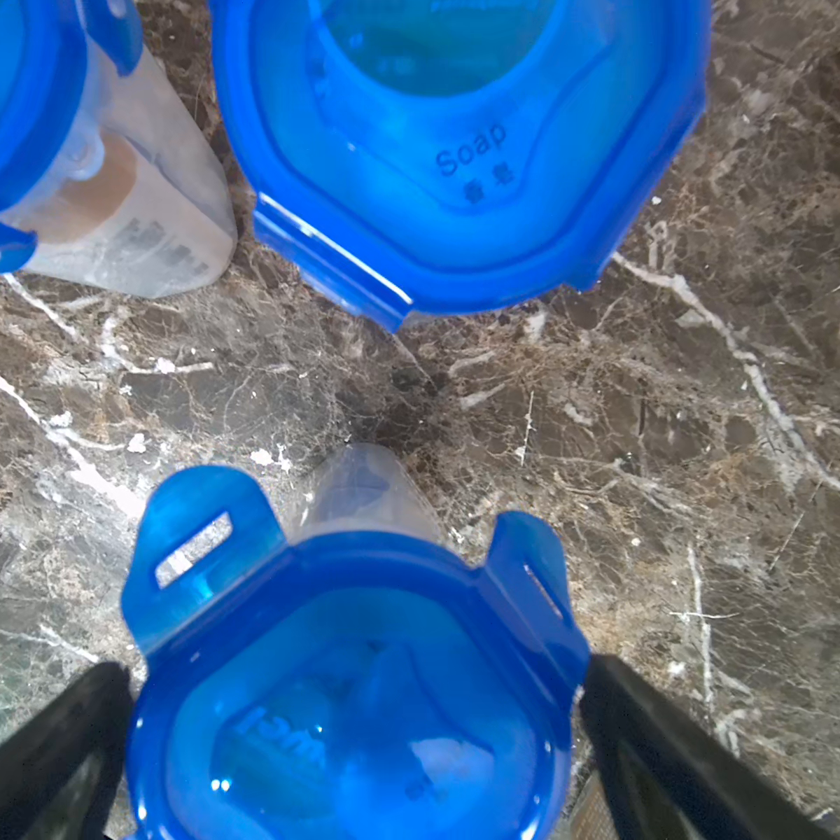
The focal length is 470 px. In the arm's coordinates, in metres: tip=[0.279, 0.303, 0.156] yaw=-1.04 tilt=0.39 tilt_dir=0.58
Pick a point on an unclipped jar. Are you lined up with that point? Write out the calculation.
Unclipped jar: pixel (355, 743)
Going straight down, the gripper lands at: (359, 685)
Offset right in the image ~ 0.000 m
Offset up in the image ~ -0.004 m
Image right, in the arm's axes = (cos(yaw), sin(yaw)) = (cos(-1.04), sin(-1.04)) = (0.506, -0.862)
Image up, in the arm's axes = (-sin(yaw), cos(yaw)) = (0.862, 0.506)
Move = offset right * image right + offset up * image up = 0.000 * (0.506, -0.862) + (-0.004) * (0.862, 0.506) = (-0.003, -0.002) m
Target = tip + move = (0.279, 0.303) + (-0.003, -0.002) = (0.276, 0.301) m
Length of the move = sqrt((-0.003)**2 + (-0.002)**2) = 0.004 m
Lined up (within 0.02 m)? 0.004 < 0.02, so yes
